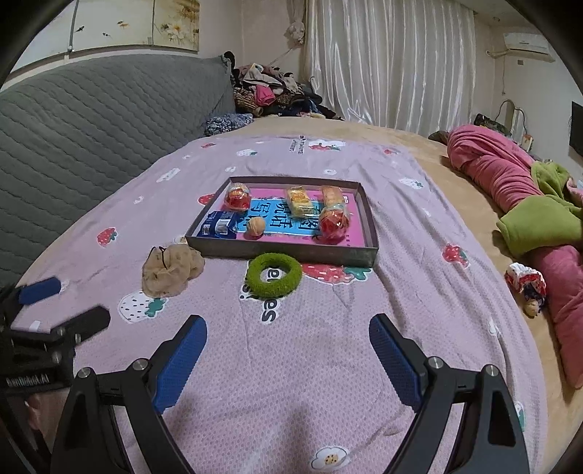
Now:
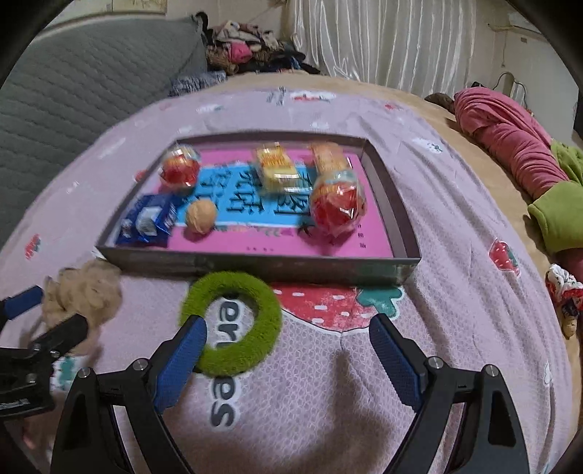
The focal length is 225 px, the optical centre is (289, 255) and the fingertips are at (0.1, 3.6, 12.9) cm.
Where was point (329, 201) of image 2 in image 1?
[328, 219]
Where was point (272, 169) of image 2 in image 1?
[297, 203]
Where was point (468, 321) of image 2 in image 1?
[412, 283]
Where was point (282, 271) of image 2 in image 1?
[302, 256]
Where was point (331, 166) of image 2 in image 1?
[333, 201]
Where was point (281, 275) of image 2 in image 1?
[302, 257]
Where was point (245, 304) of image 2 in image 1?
[282, 270]
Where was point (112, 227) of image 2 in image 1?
[195, 227]
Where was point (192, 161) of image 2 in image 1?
[247, 194]
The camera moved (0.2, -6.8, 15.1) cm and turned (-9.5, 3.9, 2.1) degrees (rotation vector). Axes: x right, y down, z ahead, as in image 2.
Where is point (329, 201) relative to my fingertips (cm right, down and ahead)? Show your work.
Match in image 1: (328, 219)
Lens distortion: small
Without the rotation = (328, 219) rotated by (9.5, -3.9, -2.1) degrees = (312, 179)
Disparity in y = 179 - 201 = -22 px
Pixels from centre = 179 - 255 = -76 px
Depth = (focal length * move down - pixels from centre * move ahead) / disparity = (225 * (-6.8) - (-76) * 15.1) / (-22) = (-1530 - (-1147.6)) / (-22) = -382.4 / (-22) = 17.4 cm
Right of the camera ~ 3.2 cm
Down from the camera ~ -4.3 cm
From the fingertips = (right, down, depth) - fingertips = (3.2, -4.3, 17.4) - (0.1, 3.6, 12.9) = (3.1, -7.9, 4.5) cm
Between the fingers? no
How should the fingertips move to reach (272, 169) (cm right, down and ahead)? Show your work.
Match in image 1: (297, 203)
Lens distortion: small
Without the rotation = (297, 203) rotated by (9.5, -3.9, -2.1) degrees = (279, 162)
Disparity in x = 279 - 272 = 7 px, too small to triangulate
Depth by eye ~ 22.8 cm
Right of the camera ~ -1.8 cm
Down from the camera ~ -9.2 cm
From the fingertips = (right, down, depth) - fingertips = (-1.8, -9.2, 22.8) - (0.1, 3.6, 12.9) = (-1.9, -12.8, 9.9) cm
Between the fingers? no
